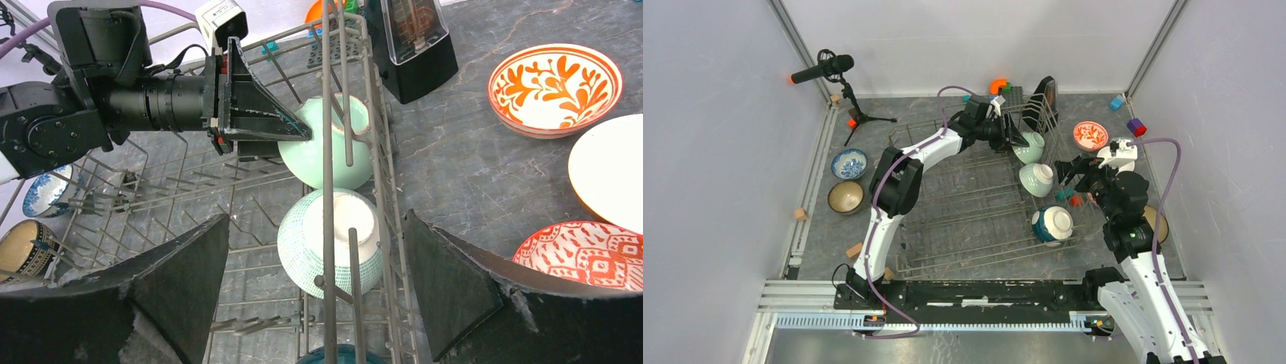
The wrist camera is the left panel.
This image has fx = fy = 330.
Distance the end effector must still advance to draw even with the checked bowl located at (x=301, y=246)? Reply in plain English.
The along-axis distance from the fingertips to the checked bowl located at (x=301, y=246) works out to 2.3 inches.
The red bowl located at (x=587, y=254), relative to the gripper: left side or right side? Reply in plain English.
To reach the red bowl located at (x=587, y=254), the hand has to go right.
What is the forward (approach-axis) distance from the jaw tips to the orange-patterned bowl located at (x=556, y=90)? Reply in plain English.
In the pointing direction, the distance still to close between the jaws and the orange-patterned bowl located at (x=556, y=90) is 9.1 inches.
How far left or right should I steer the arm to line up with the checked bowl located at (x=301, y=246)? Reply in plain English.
The off-center distance of the checked bowl located at (x=301, y=246) from the gripper centerline is 0.6 inches left.
